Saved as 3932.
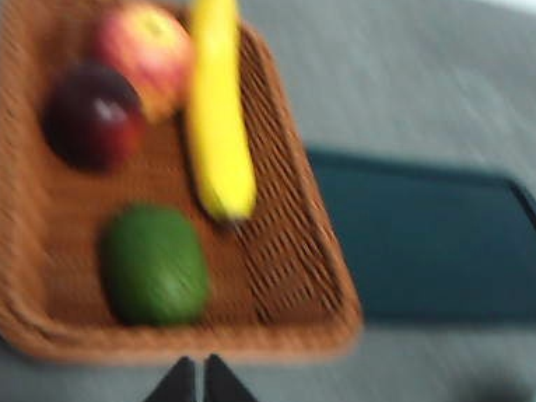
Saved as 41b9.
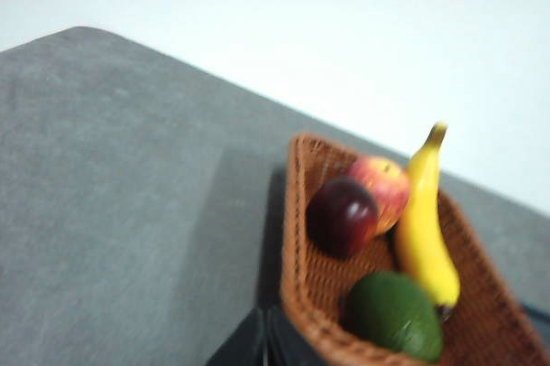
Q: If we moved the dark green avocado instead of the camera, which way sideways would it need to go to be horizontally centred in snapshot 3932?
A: right
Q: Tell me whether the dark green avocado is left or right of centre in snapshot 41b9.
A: right
